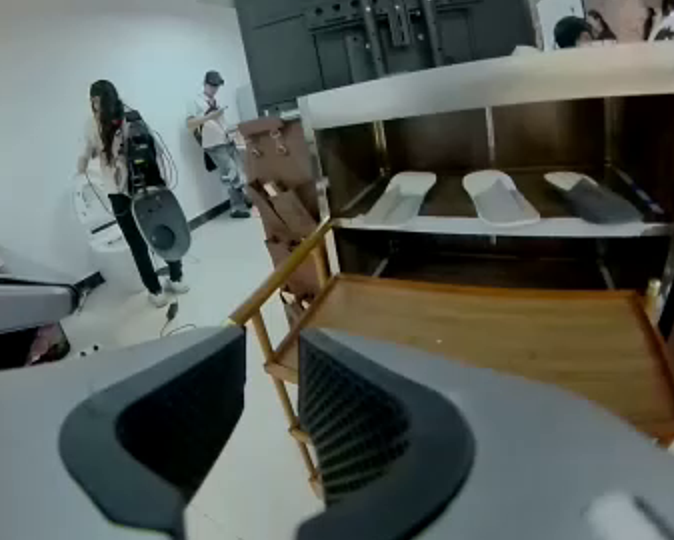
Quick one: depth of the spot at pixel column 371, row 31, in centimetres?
The spot at pixel column 371, row 31 sits about 83.5 cm away.
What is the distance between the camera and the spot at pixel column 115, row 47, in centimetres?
182.5 cm or so.
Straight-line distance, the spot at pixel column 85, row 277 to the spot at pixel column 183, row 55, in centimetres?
It comes to 262.3 cm.
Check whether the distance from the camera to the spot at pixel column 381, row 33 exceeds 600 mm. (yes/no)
yes
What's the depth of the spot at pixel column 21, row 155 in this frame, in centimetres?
It's about 141.3 cm away.
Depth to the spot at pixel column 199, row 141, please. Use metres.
Its depth is about 2.812 m.
